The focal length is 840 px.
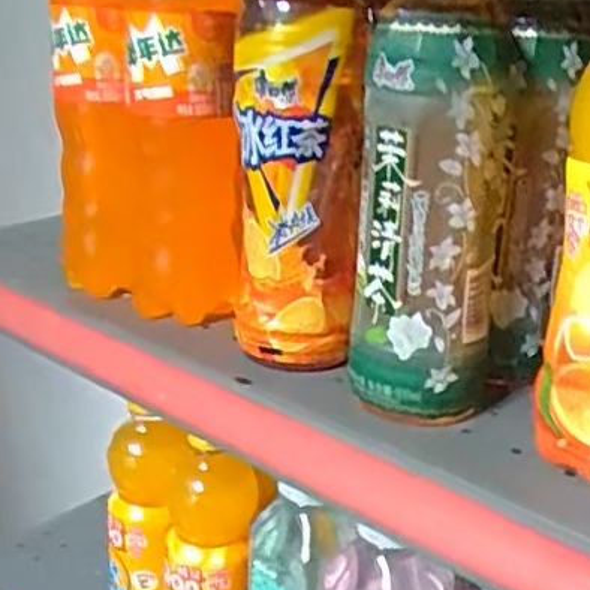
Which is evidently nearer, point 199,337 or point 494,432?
point 494,432

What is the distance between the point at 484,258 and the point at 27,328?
0.964 ft

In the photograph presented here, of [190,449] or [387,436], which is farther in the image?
[190,449]

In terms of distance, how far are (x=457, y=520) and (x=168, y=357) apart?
18.9cm

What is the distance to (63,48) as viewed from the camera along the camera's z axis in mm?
496

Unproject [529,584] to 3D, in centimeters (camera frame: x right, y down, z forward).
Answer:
(8.8, 10.9, 31.4)

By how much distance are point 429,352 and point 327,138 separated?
0.370ft

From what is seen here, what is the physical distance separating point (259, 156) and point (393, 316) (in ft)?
0.343

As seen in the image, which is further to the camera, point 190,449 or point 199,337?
point 190,449

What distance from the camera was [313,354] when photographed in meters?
0.426

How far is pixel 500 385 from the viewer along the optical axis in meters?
0.418

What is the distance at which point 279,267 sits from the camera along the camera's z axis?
41.5 centimetres

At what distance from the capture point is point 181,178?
448 mm

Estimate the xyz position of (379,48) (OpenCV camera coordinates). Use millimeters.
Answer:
(36, -104, 349)

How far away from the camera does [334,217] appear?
0.404 meters

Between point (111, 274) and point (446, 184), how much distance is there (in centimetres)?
25.9

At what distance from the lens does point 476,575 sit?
1.070 feet

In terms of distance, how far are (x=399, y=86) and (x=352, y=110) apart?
0.186 feet

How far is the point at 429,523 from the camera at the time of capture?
342 millimetres

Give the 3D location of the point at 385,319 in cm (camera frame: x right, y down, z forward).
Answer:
(4.0, 1.1, 36.7)

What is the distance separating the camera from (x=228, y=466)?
1.789ft

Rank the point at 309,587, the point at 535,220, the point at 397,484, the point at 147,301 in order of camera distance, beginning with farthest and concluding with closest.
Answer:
the point at 147,301, the point at 309,587, the point at 535,220, the point at 397,484

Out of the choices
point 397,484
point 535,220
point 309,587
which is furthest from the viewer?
point 309,587
